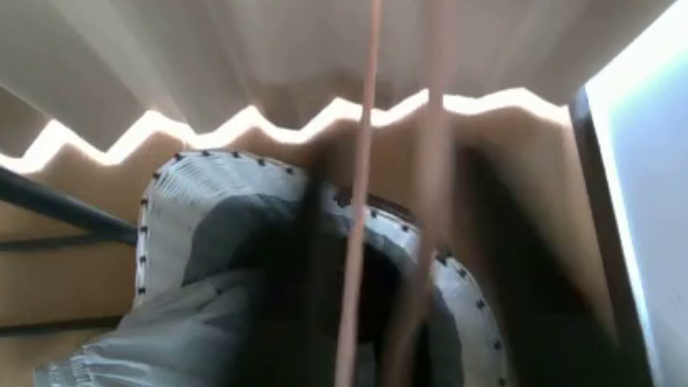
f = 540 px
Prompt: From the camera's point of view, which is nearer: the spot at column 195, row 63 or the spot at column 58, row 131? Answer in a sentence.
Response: Comparing the spot at column 195, row 63 with the spot at column 58, row 131, the nearer to the camera is the spot at column 195, row 63.

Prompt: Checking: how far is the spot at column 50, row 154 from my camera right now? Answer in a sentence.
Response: The spot at column 50, row 154 lies at roughly 103.4 centimeters from the camera.

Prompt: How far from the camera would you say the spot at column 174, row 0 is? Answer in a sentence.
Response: The spot at column 174, row 0 is at a depth of 67.2 centimeters.

